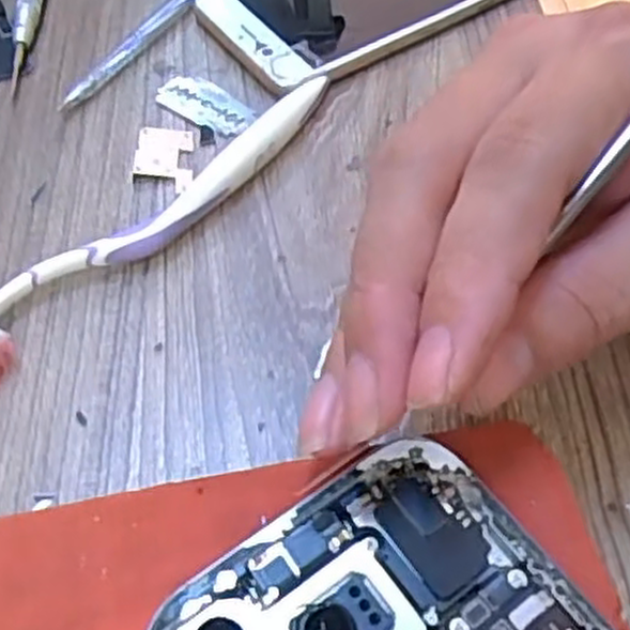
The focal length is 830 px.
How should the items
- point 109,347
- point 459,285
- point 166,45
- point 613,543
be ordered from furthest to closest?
point 166,45 → point 109,347 → point 613,543 → point 459,285

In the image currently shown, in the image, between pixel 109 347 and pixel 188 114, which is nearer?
pixel 109 347

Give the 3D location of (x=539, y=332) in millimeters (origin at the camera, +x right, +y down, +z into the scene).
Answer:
(46, 3, 176)

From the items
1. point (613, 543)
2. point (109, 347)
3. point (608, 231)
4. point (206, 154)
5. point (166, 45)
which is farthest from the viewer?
point (166, 45)

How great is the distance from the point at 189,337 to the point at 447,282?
121 millimetres

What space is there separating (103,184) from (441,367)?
0.183 metres

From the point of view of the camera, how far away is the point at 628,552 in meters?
0.226

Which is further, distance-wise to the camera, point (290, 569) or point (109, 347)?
point (109, 347)

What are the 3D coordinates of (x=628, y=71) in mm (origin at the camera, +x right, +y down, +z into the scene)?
(67, -52, 177)

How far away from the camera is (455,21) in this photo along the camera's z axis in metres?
0.345

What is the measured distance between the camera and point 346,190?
11.66 inches

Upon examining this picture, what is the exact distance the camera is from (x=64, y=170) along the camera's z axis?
0.991ft

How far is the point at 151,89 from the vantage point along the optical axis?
0.326 m

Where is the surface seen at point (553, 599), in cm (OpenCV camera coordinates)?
(4.6, 5.5, 17.2)

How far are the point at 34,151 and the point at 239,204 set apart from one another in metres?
0.085

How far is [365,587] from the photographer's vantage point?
172mm

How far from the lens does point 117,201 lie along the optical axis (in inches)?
11.55

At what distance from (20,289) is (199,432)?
0.075m

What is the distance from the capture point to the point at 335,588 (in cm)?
17.2

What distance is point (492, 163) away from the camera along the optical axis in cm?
16.7

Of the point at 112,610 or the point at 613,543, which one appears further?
the point at 613,543

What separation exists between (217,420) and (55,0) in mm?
227

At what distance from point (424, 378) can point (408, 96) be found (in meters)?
0.194
